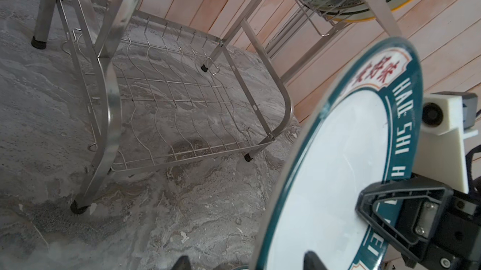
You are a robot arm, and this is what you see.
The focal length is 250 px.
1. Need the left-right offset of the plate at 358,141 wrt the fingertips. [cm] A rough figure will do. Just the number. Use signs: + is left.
-8
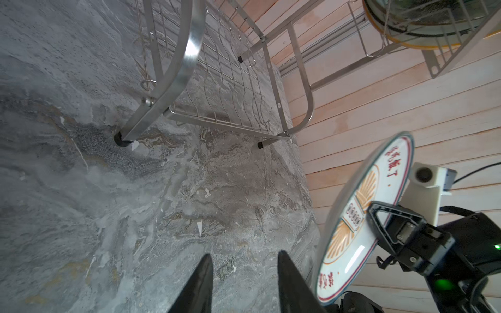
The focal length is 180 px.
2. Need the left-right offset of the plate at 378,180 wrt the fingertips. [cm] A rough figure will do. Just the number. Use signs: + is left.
-15
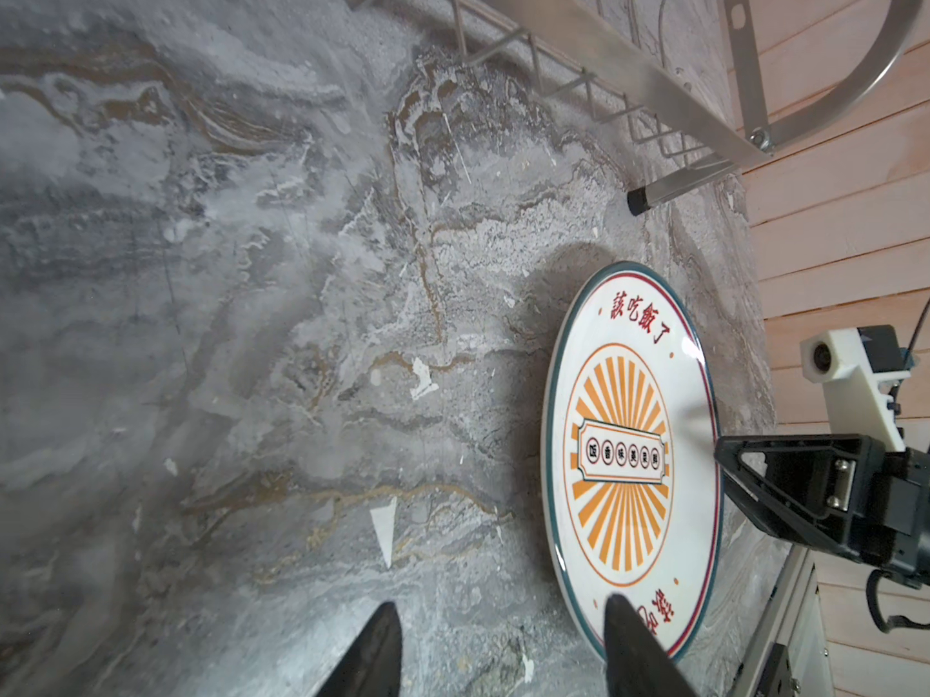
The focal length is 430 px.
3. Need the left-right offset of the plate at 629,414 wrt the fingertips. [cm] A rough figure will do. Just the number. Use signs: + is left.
-7
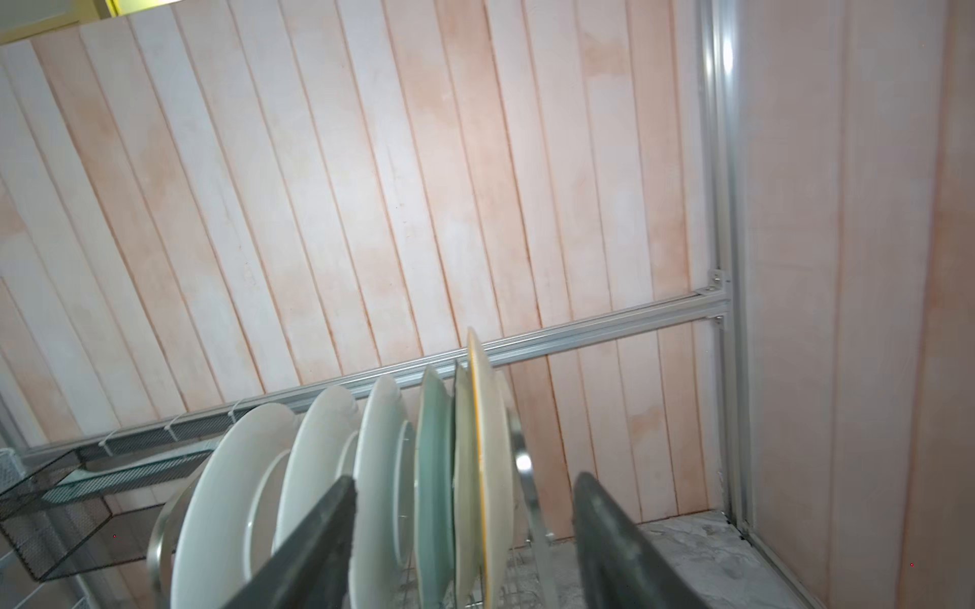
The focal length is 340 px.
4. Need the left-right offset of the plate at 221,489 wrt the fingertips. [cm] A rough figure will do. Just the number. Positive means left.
17
